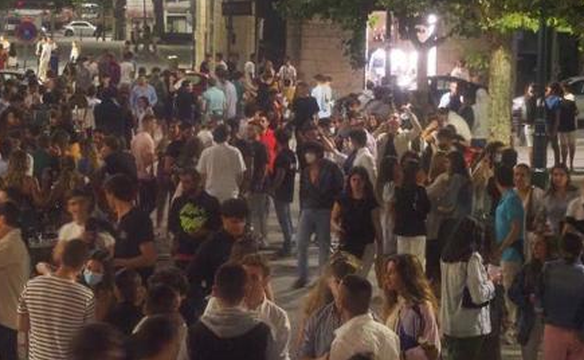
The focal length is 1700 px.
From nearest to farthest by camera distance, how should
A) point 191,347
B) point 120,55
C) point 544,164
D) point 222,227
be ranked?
point 191,347, point 222,227, point 544,164, point 120,55

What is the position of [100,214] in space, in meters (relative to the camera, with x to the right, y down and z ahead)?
(-1.62, 0.29, 14.28)

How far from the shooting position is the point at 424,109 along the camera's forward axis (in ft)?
106

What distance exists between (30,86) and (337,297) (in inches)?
836

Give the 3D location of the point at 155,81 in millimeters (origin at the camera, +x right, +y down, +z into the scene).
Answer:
(-2641, -1903, 32688)

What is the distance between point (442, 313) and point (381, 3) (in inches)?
920

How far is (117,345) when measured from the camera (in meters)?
8.04

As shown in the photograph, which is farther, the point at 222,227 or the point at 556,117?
the point at 556,117

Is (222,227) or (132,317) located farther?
(222,227)

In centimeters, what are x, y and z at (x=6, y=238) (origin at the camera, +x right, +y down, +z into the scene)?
(-200, 41, 1185)

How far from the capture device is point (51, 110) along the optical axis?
24.6m

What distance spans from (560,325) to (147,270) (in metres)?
3.41

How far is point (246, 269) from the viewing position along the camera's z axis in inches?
403

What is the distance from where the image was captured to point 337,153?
20750 millimetres

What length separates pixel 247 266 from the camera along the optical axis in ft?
34.6

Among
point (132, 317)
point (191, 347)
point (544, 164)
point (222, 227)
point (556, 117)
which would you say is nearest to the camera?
point (191, 347)

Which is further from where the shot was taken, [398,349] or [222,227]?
[222,227]

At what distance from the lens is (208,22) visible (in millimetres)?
55109

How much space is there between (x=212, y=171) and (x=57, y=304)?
8.16 metres

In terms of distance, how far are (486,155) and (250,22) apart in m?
33.3

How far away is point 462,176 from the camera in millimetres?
16462

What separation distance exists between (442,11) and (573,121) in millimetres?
5568

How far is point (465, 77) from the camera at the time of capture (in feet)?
130
